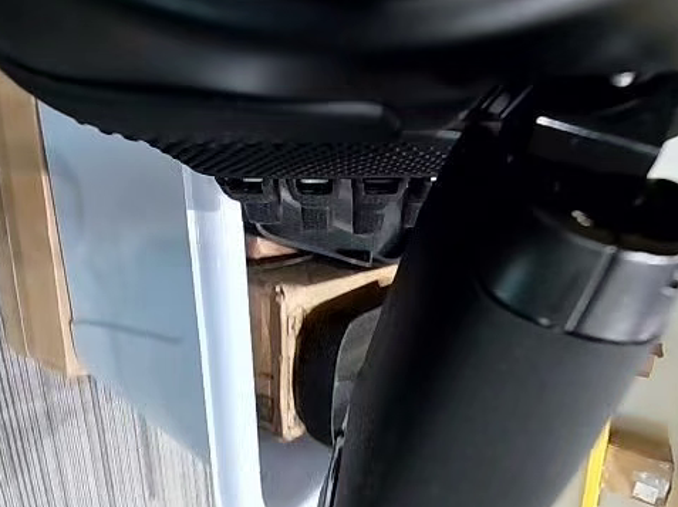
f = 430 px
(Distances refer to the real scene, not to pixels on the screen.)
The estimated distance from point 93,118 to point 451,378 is 6.4 centimetres.
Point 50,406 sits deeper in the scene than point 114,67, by 56.7 centimetres.
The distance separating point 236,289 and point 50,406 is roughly 52.5 centimetres.
